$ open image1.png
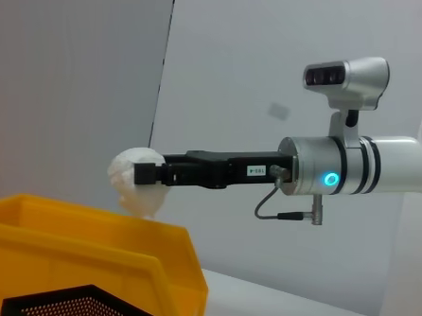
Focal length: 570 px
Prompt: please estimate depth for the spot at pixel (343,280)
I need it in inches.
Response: 33.2

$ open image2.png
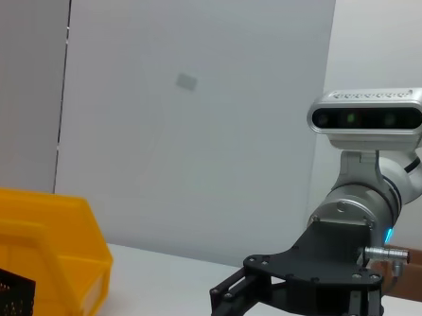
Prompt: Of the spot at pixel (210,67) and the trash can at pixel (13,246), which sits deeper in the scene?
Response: spot at pixel (210,67)

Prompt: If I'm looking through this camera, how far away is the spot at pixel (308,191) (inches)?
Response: 33.0

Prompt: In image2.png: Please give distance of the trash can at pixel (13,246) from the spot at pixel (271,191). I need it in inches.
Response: 18.6

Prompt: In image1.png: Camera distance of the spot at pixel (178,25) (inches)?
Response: 35.5

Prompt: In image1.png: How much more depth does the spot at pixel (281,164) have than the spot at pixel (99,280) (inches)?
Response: 3.9

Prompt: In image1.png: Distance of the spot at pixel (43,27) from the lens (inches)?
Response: 24.5

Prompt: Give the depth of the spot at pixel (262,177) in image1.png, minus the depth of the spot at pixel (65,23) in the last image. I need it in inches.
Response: -12.4

